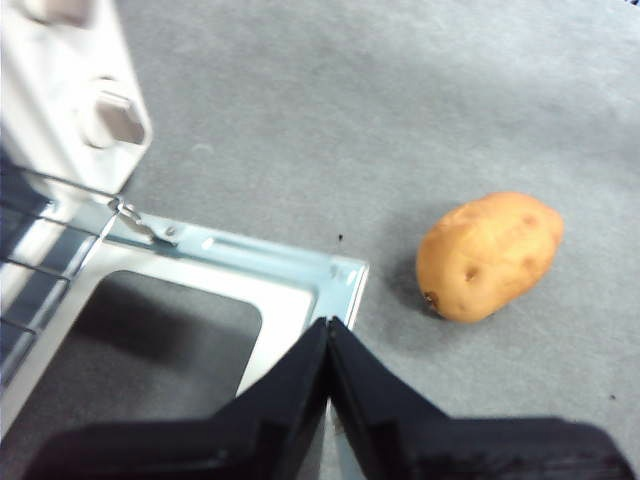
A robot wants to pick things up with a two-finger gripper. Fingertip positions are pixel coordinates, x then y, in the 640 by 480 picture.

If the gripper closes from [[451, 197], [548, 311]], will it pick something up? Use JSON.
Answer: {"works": true}

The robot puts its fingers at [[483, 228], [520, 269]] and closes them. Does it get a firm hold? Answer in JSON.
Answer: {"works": false, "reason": "too_narrow"}

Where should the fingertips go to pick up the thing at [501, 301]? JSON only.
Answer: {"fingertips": [[440, 206], [529, 314]]}

